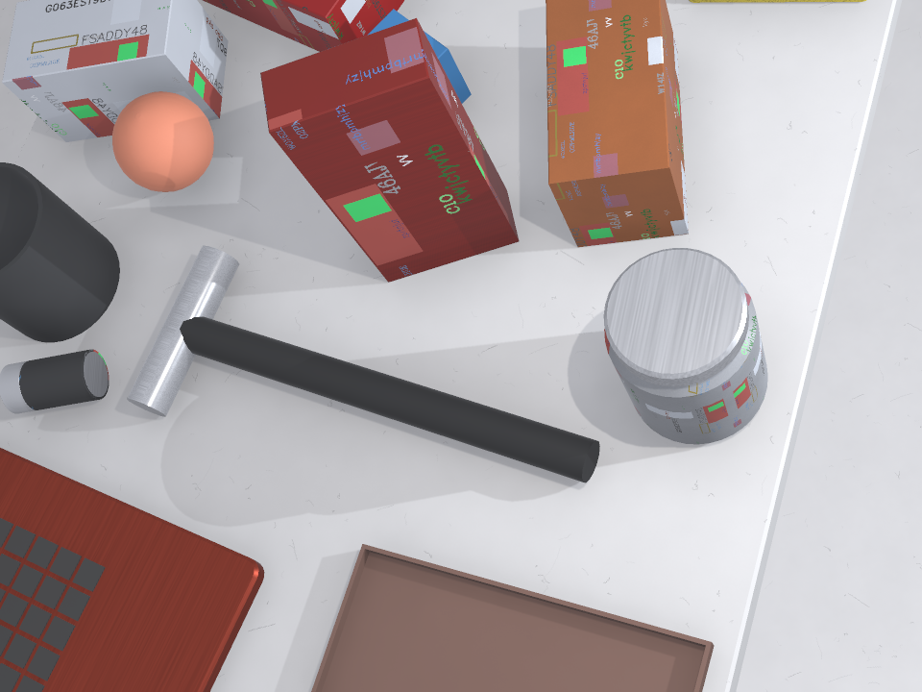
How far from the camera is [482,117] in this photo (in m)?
0.84

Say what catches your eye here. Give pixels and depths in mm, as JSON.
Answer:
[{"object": "ball", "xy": [162, 141], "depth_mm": 838}]

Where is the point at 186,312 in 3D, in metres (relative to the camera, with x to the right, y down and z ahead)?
(-0.174, -0.021, 0.822)

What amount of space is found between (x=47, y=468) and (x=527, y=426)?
12.55 inches

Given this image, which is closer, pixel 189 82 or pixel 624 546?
pixel 624 546

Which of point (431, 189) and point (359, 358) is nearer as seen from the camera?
point (431, 189)

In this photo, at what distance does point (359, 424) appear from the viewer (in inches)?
30.93

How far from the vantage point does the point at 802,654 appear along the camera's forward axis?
1477mm

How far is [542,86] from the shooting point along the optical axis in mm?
840

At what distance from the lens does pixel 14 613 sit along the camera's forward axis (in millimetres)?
790

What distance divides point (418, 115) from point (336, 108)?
44mm

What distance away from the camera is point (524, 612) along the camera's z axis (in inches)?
27.93

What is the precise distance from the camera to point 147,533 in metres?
0.79

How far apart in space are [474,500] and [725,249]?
207 millimetres

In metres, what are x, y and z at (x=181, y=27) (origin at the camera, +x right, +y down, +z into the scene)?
(-0.186, -0.212, 0.863)

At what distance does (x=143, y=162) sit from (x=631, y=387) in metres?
0.37

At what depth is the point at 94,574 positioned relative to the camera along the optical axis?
0.78 m

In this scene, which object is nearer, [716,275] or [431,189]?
[716,275]
